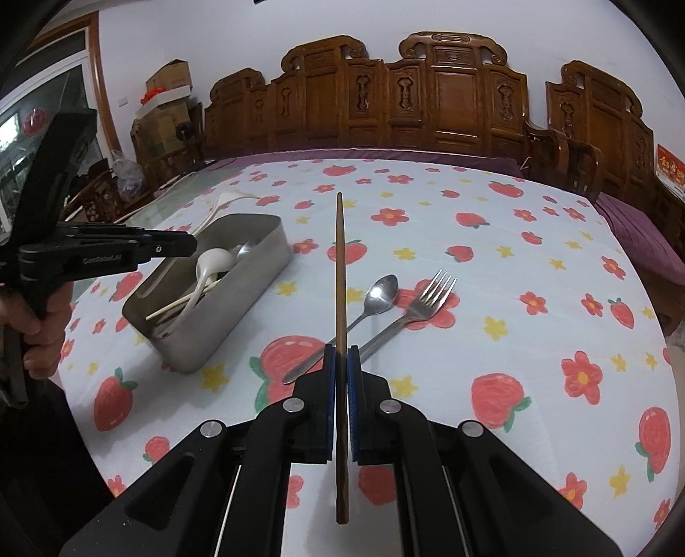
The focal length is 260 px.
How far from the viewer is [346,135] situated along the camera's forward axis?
47.49 inches

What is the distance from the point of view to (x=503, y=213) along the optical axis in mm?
365

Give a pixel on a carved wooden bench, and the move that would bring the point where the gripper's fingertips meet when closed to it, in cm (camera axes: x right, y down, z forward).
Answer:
(428, 99), offset (40.7, -92.1, 81.7)

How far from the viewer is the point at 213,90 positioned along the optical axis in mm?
1364

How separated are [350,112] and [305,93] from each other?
12.38 inches

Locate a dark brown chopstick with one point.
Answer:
(339,274)

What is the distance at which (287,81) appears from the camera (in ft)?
3.85

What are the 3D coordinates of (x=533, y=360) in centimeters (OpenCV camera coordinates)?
(16.9, 6.2, 18.1)

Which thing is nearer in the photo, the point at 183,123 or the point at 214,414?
the point at 214,414

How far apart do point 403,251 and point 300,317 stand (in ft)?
0.49

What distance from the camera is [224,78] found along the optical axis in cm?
128.3

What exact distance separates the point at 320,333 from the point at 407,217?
0.23 m

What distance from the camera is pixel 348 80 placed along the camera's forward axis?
104.9 centimetres

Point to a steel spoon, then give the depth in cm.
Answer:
[377, 300], 24.5 cm

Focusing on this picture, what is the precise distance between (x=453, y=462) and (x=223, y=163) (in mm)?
1849

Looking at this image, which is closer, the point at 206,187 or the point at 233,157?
the point at 206,187

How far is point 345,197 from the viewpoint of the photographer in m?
0.46

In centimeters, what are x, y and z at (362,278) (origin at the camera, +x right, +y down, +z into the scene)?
(2.3, -1.2, 28.9)

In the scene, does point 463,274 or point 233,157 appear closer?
point 463,274

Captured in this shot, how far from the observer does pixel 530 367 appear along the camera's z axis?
0.18 meters
